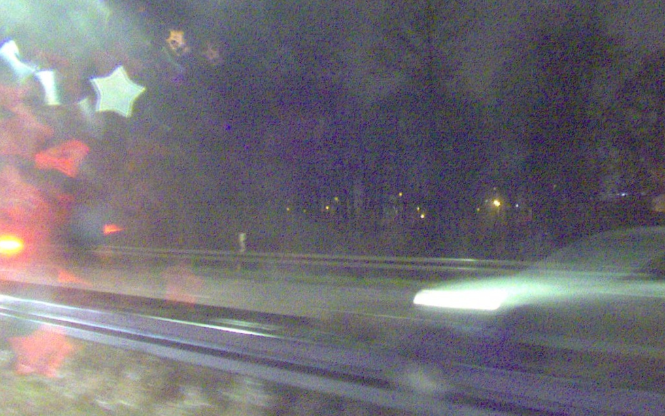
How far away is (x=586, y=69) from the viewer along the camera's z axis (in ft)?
93.6

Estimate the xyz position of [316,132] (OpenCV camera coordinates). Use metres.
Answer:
(-1.08, -4.76, 42.13)

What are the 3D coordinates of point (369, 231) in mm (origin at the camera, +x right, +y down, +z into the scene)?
(1428, 903, 25131)

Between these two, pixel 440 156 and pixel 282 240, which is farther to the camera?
pixel 440 156

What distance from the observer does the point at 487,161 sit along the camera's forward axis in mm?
42820

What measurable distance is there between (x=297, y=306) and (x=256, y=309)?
2.89 ft

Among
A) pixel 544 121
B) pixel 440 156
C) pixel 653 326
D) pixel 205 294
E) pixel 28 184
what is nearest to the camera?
pixel 653 326

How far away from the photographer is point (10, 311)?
6509 millimetres

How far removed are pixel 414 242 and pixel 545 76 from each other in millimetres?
11903

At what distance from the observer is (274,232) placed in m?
24.9

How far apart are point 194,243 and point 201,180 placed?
9.01ft

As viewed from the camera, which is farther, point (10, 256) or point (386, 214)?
point (386, 214)

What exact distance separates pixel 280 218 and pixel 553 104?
12.7 meters

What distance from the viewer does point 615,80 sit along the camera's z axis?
27698 millimetres

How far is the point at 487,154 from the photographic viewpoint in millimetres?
43187

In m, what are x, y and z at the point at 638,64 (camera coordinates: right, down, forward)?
(12.26, -5.60, 26.56)

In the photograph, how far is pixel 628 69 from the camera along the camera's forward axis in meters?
26.6

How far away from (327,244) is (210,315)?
38.4 ft

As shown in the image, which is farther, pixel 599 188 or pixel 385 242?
pixel 599 188

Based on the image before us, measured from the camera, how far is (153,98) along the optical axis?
56388mm

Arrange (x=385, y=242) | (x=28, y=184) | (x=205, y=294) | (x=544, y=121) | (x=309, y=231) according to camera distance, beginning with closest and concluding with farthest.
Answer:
(x=205, y=294)
(x=385, y=242)
(x=309, y=231)
(x=544, y=121)
(x=28, y=184)

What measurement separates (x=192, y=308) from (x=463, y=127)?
41.4 metres

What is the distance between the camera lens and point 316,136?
138ft
